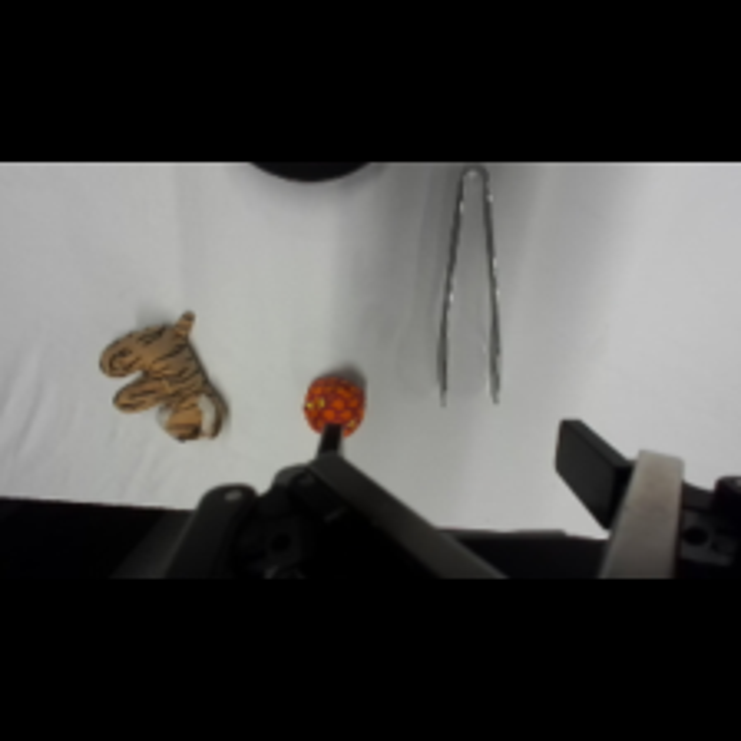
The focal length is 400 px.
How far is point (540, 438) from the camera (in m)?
0.475
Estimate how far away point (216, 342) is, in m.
0.438
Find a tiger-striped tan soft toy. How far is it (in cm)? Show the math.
Position in the image: (173, 378)
Opposite edges: (144, 332), (182, 442)
Size in pixels = √((182 − 144)² + (442 − 332)²) = 116 px
Actual size ≈ 12.3 cm
Distance = focal length × actual size ÷ size in pixels = 400 × 12.3 ÷ 116 = 42.4 cm
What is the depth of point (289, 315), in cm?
42.6
